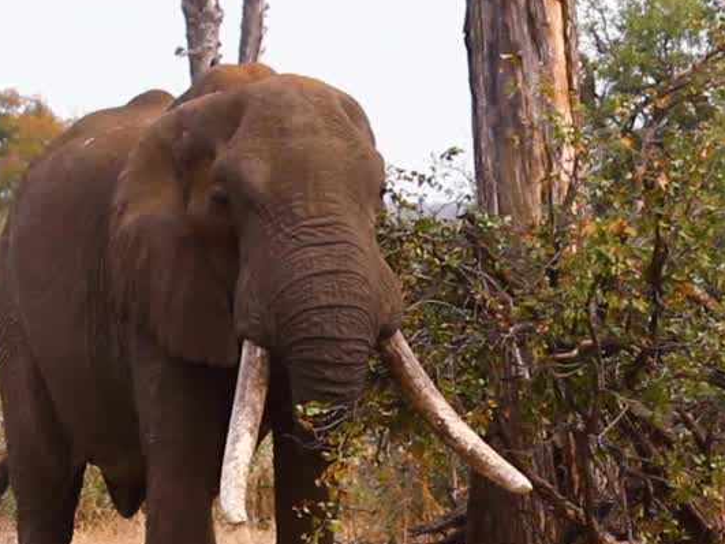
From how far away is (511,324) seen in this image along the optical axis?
15950 millimetres

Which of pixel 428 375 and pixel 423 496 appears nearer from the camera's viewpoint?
pixel 428 375

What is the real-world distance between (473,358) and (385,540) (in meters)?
7.33

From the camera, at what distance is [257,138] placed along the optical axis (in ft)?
49.8

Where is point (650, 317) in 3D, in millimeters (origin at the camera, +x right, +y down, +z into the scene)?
(1155, 183, 15690)

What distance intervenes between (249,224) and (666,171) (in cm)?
181

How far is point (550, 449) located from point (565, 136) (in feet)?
4.66

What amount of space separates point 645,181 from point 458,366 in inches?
46.9

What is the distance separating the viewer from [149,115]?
19.3 metres

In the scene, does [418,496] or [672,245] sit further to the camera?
[418,496]

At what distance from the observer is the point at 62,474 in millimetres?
19426

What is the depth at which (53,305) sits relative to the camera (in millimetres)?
18366

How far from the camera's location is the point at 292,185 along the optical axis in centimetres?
1481

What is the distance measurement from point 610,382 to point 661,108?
58.5 inches

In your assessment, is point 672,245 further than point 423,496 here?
No

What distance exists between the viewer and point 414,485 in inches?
962

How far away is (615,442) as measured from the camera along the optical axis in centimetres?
1645

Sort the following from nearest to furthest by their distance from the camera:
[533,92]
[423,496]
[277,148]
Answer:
[277,148], [533,92], [423,496]

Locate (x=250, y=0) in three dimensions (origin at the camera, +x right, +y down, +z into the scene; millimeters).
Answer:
(-1265, -3062, 44262)

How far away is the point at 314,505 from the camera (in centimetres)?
1625

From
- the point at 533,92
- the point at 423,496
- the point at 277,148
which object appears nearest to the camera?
the point at 277,148

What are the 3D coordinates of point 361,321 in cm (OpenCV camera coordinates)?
(-1, 18, 1450)

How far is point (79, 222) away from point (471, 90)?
1.96 metres
